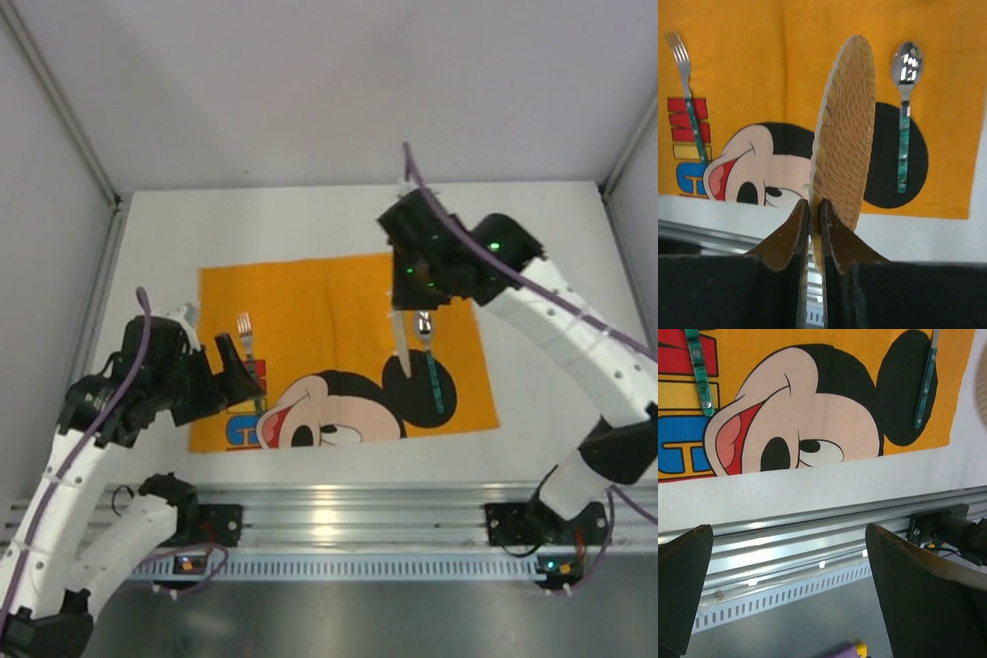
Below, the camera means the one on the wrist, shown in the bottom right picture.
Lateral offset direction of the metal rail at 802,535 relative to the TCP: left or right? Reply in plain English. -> The metal rail at 802,535? right.
